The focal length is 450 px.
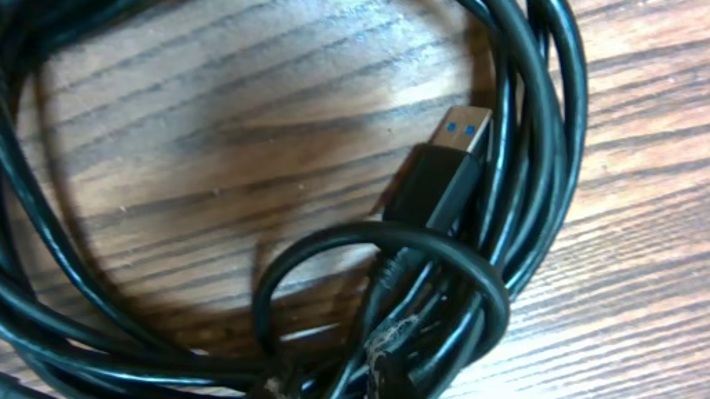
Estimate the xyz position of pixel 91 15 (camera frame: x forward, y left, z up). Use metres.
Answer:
(0.098, 0.058, 0.041)

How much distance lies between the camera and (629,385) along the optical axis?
0.470ft

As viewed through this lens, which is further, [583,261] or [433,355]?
[583,261]

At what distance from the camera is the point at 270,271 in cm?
10.8

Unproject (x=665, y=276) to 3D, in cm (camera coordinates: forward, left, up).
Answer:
(13.5, -9.2, -2.3)

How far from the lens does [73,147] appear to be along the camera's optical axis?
0.11 meters

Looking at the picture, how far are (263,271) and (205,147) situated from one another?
0.119 feet

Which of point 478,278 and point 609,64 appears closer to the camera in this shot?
point 478,278

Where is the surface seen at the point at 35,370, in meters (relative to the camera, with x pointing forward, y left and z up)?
(0.103, 0.077, -0.041)

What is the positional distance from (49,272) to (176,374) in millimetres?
44

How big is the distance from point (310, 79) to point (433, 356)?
0.238 feet

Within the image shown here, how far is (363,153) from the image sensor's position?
116mm

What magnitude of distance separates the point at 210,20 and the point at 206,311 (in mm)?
75

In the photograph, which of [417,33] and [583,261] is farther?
[583,261]

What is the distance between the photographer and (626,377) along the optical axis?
5.61 inches

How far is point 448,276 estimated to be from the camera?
0.11 metres

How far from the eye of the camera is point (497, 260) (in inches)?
4.04

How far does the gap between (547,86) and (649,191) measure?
0.06m

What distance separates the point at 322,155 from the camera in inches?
4.53

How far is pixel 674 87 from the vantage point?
12.1cm

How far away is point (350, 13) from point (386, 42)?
11mm
